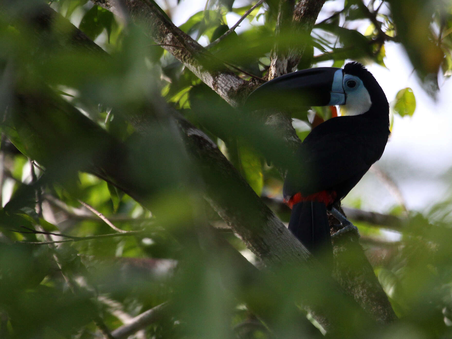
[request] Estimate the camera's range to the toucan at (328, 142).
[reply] ~0.870m
